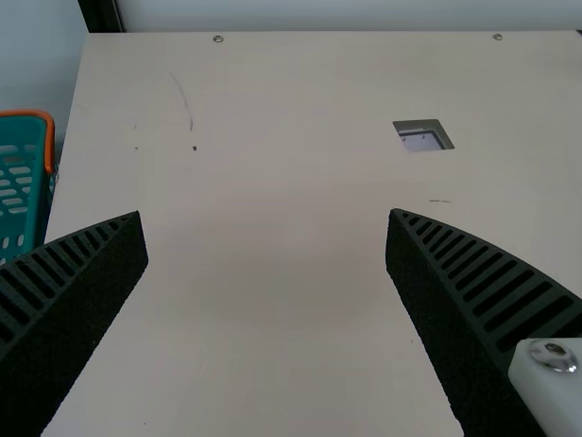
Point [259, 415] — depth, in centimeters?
25.4cm.
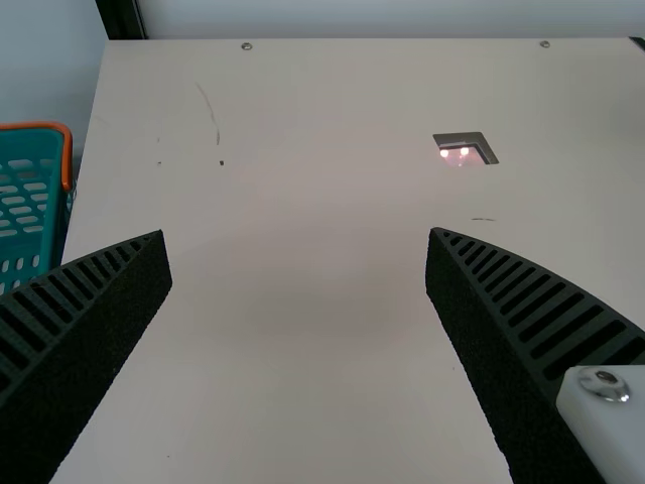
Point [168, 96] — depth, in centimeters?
43.1cm.
